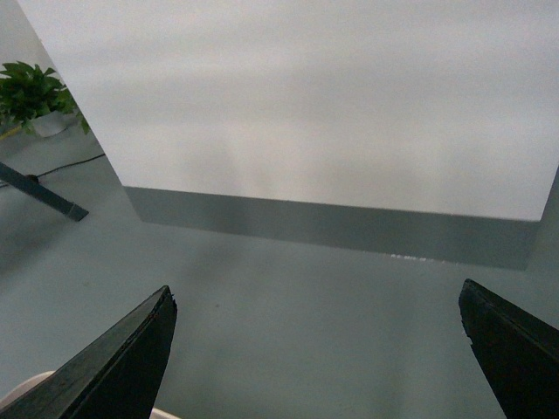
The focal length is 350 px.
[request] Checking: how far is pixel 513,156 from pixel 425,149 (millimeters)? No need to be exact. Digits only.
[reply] 114
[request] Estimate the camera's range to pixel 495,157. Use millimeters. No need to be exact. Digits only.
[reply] 487
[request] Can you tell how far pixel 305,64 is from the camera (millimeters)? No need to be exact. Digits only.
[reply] 494
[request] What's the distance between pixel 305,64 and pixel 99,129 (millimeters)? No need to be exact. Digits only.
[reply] 519
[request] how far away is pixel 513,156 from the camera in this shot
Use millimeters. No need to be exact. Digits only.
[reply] 478
